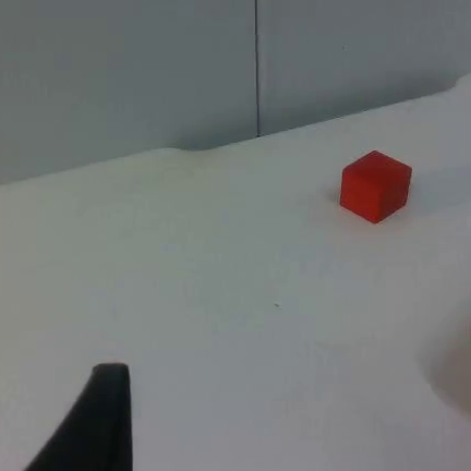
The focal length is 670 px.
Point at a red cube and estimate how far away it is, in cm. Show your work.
Position in the image: (375, 182)
Edge pixels: (342, 171), (406, 201)
Span in pixels = √((406 − 342)² + (201 − 171)²) = 71 px
True span ≈ 7.6 cm
Depth = focal length × true span / span in pixels = 670 × 7.6 / 71 = 71.7 cm
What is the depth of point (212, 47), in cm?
79.5
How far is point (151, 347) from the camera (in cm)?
60.2
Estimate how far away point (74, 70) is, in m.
0.77
